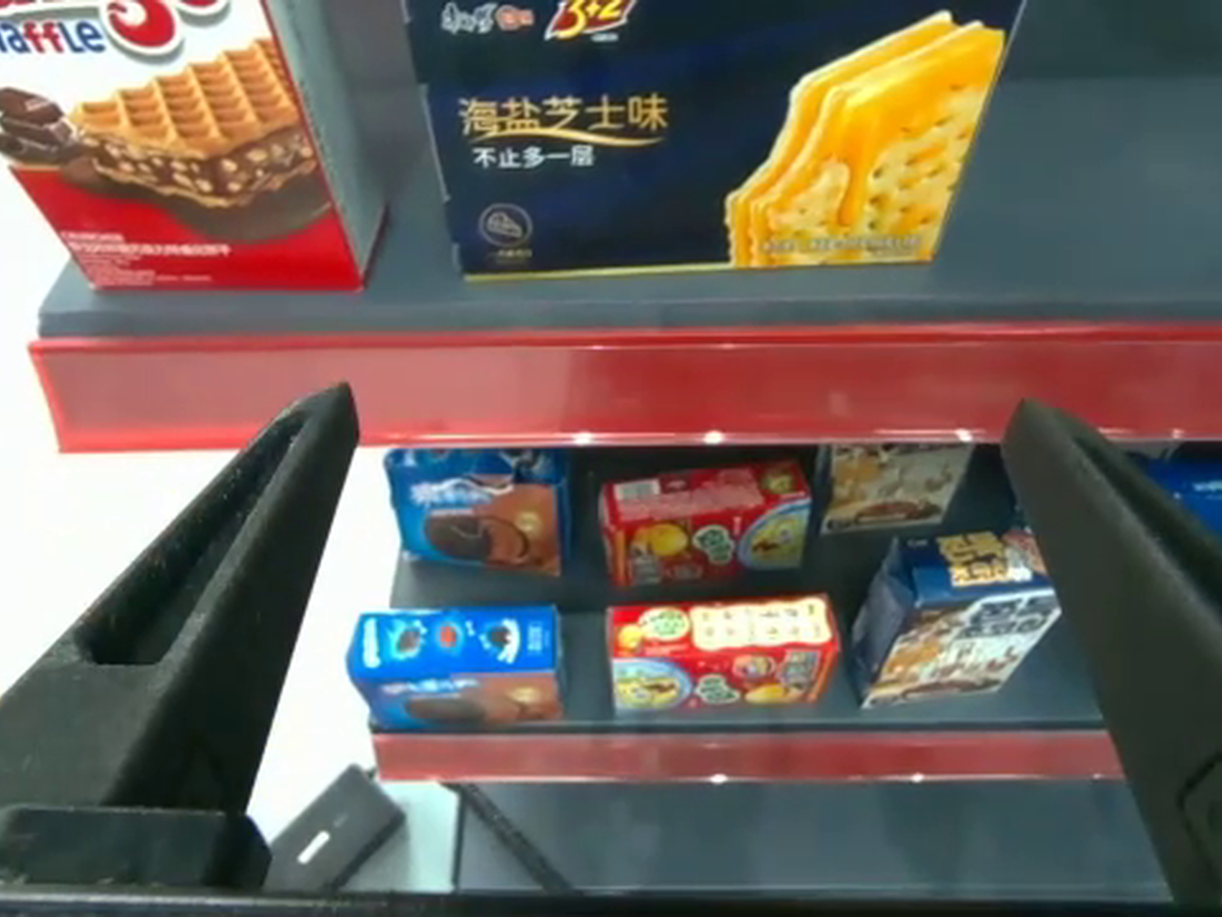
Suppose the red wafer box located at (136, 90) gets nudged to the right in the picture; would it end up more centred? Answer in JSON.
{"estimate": "yes"}

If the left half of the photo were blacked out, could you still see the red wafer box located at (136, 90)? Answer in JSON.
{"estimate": "no"}

